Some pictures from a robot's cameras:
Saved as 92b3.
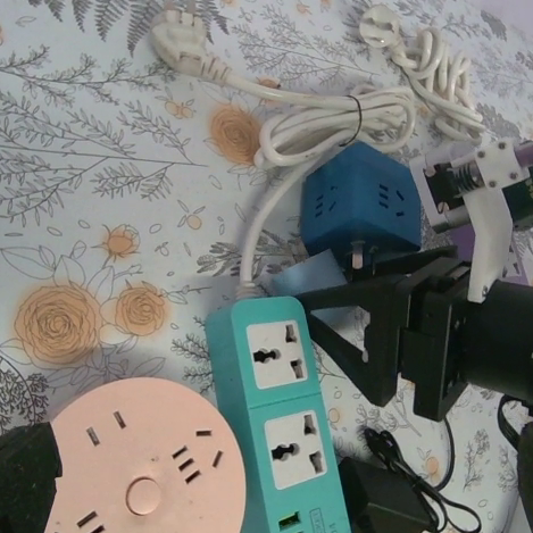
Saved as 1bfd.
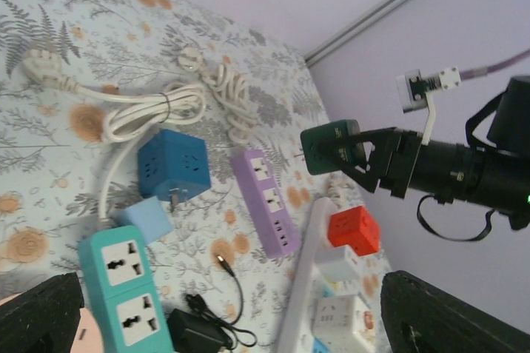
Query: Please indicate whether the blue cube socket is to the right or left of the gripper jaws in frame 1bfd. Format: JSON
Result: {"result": "left"}
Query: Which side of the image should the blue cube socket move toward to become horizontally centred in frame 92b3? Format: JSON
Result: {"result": "left"}
